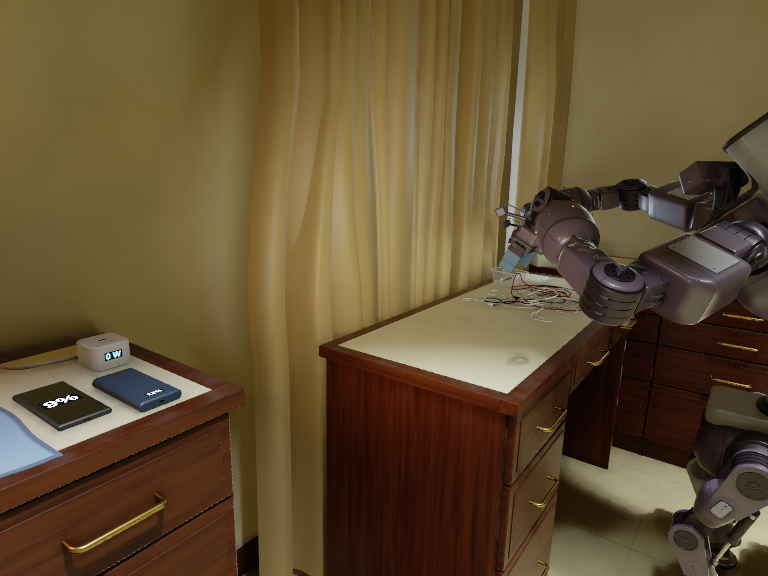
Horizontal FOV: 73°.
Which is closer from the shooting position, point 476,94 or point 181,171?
point 181,171

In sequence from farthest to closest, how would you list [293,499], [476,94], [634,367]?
[634,367], [476,94], [293,499]

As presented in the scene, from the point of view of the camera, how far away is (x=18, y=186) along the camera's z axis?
3.037ft

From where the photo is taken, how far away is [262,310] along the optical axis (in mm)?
1150

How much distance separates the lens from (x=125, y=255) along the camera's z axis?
1104 millimetres

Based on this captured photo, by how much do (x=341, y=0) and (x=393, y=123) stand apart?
34.1 cm

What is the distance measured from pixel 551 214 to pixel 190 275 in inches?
33.19

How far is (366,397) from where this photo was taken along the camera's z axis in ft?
3.96

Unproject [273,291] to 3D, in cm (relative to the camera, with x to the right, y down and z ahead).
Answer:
(-24.4, 0.8, 114.5)

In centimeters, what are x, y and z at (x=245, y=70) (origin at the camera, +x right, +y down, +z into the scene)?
(-34.1, -53.6, 127.6)

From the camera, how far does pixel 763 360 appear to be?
188.4 centimetres

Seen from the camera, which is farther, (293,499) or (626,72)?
(626,72)

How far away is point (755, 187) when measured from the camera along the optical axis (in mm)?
1175

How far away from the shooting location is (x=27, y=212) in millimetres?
943

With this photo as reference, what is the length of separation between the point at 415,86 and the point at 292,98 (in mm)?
488

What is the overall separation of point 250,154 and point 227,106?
12.8cm

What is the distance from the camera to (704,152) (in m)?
2.36

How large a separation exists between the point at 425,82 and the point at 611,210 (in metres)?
1.54

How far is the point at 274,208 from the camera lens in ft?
3.65

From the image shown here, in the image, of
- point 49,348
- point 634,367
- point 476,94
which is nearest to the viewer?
point 49,348

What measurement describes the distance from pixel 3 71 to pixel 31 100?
0.186ft

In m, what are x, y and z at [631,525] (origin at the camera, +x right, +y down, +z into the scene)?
(0.851, 0.817, 1.783)

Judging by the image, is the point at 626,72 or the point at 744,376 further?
the point at 626,72
